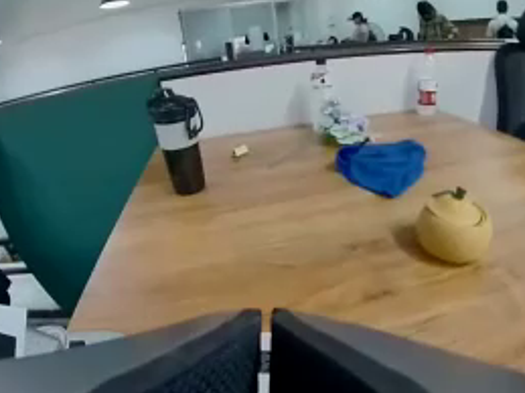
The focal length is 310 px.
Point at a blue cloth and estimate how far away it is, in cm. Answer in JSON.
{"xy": [384, 167], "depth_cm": 59.2}
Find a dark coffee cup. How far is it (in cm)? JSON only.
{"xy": [175, 142], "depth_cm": 56.0}
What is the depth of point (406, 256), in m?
0.371
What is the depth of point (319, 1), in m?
5.547
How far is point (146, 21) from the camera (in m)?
5.259
